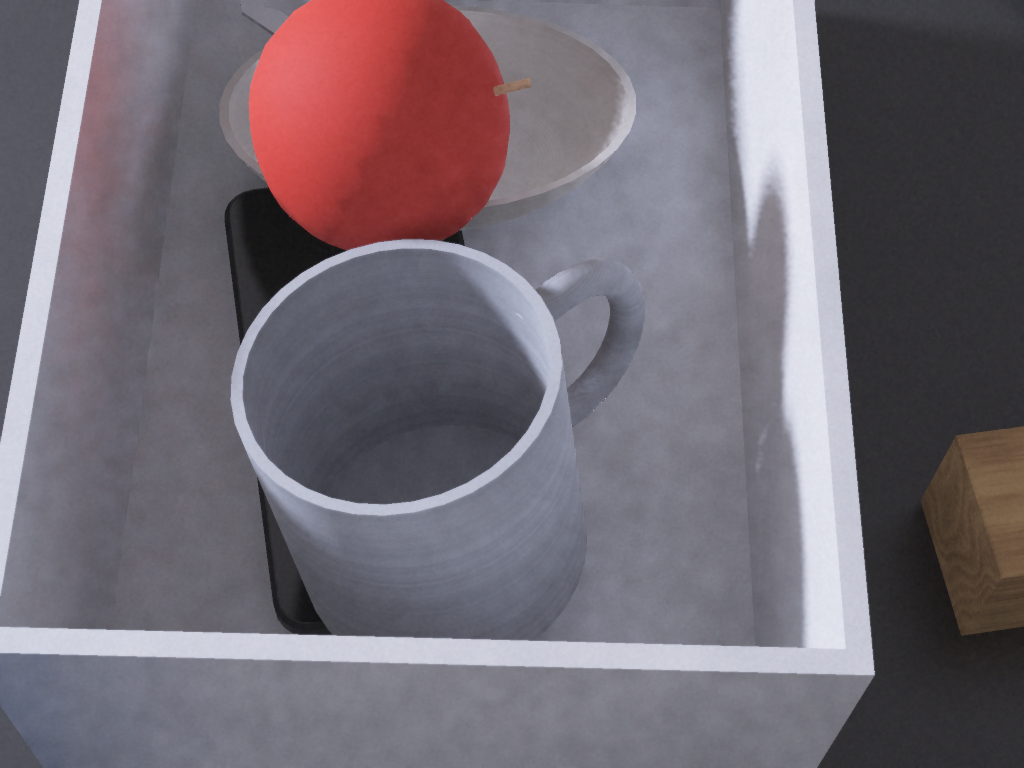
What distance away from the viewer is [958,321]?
572 millimetres

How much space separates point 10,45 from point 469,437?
0.762ft

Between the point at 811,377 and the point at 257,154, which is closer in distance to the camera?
the point at 811,377

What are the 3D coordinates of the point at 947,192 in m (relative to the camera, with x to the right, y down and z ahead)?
(0.149, -0.066, 0.597)

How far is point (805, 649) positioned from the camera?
387 mm

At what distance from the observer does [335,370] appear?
48.7 cm

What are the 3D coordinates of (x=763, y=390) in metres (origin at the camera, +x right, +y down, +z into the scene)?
(0.073, 0.002, 0.510)

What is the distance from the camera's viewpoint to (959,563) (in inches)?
20.14

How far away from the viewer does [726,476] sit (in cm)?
53.8

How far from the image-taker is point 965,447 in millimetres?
498

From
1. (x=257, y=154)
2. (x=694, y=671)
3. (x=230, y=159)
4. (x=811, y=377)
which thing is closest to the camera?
(x=694, y=671)

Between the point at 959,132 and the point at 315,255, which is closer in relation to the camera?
the point at 315,255

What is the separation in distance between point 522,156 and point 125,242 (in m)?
0.138

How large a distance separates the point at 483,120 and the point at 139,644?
0.540 feet

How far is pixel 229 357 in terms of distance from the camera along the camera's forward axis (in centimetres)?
55.3

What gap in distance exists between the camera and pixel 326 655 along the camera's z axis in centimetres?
38.3

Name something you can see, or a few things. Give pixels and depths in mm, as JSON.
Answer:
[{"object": "mug", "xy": [422, 419], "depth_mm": 523}]

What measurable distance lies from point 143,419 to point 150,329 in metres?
0.031
